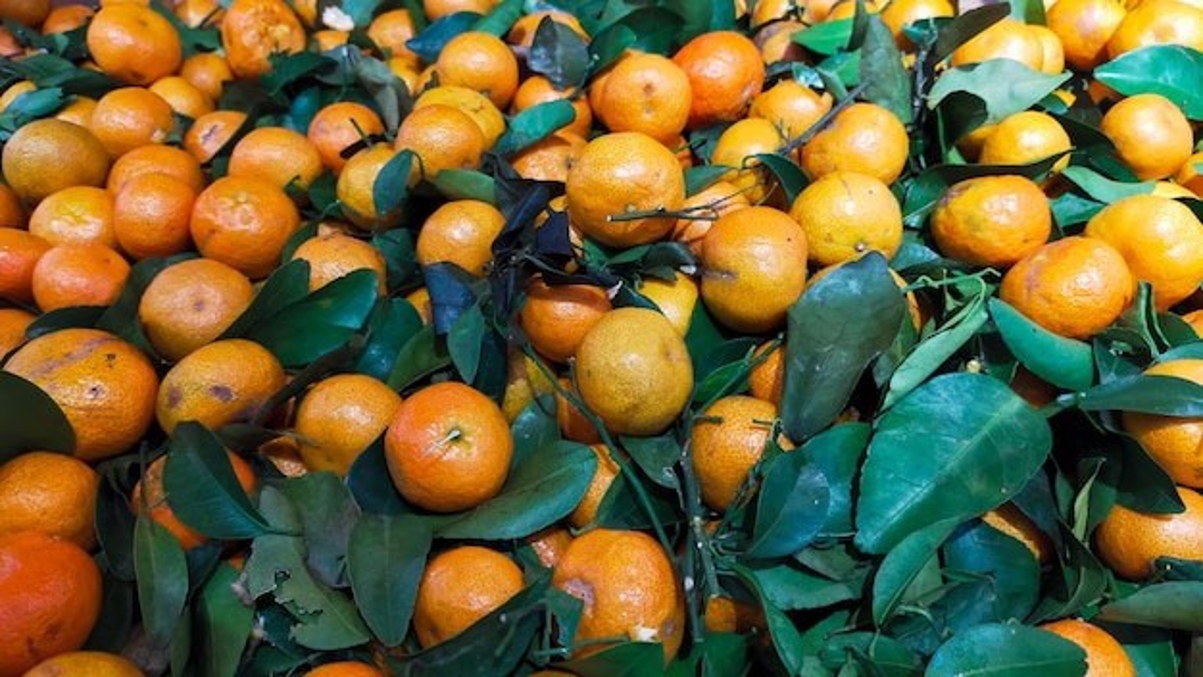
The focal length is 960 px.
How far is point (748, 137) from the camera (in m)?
0.556
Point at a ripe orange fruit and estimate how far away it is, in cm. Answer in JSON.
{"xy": [621, 589], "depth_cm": 38.9}
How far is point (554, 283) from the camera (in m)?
0.462
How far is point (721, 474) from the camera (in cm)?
42.8
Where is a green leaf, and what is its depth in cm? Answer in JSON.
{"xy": [946, 456], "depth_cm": 41.0}
